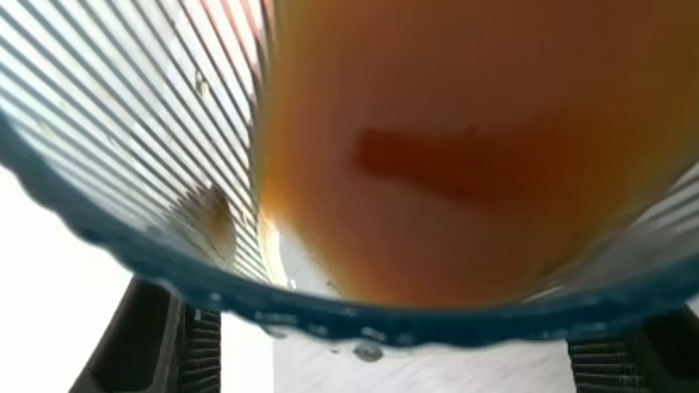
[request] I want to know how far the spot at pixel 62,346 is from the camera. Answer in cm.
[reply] It's roughly 45.7 centimeters from the lens.
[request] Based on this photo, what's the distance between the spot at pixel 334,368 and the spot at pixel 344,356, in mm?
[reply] The distance is about 33 millimeters.
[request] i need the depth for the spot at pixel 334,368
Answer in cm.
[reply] It's about 54.5 centimeters away.
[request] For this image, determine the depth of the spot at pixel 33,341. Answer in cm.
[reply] Somewhere near 43.6 centimeters.
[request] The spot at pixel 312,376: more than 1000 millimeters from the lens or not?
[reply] No
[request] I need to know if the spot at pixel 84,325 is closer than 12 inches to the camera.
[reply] No
